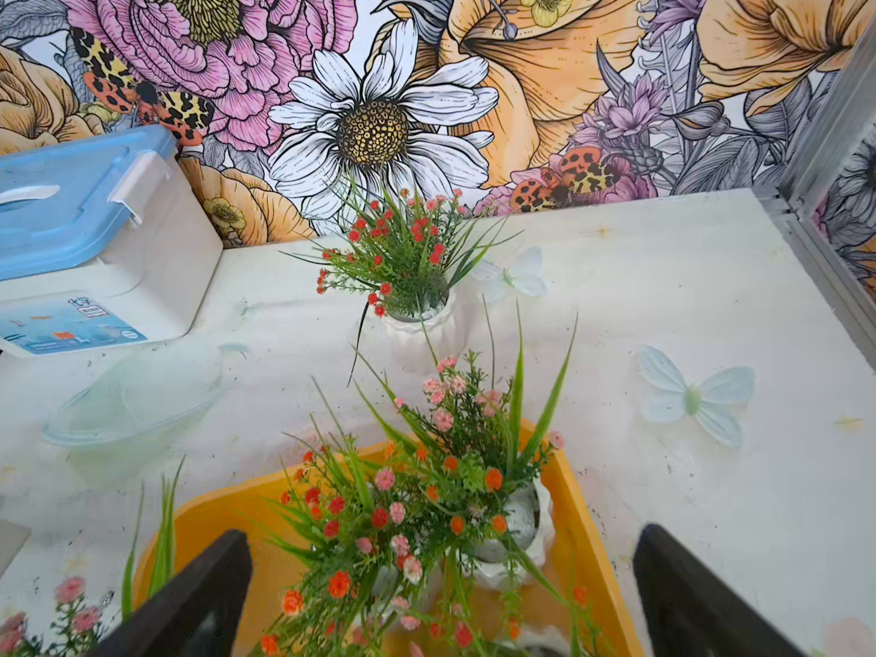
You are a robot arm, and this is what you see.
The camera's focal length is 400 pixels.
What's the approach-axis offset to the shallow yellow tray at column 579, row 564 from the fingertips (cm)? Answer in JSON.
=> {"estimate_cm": 11.9}
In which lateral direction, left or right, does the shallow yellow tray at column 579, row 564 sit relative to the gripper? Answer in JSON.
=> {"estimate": "right"}
